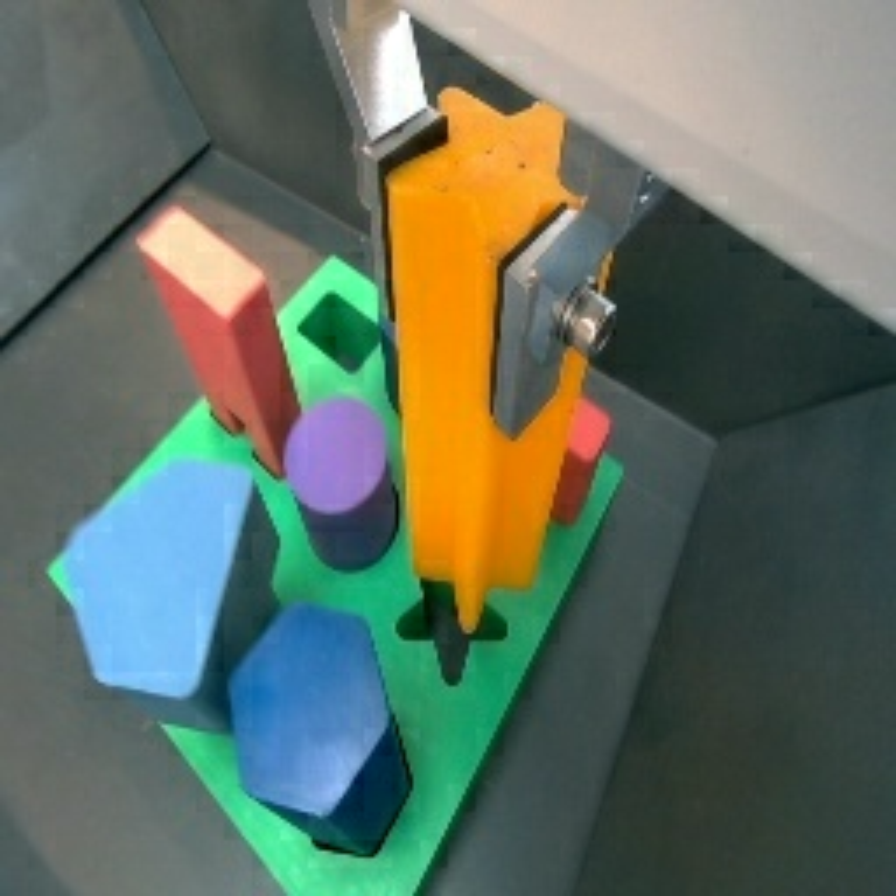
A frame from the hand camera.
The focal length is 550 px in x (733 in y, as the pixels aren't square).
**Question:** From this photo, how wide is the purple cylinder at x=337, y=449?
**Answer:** About 4.3 centimeters

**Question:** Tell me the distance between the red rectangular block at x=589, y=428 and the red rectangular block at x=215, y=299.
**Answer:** About 17.7 centimeters

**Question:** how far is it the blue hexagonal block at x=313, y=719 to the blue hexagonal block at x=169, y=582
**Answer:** About 6.2 centimeters

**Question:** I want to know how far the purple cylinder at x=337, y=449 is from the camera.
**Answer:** About 26.2 centimeters

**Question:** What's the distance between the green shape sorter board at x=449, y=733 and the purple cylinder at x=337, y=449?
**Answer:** About 11.4 centimeters

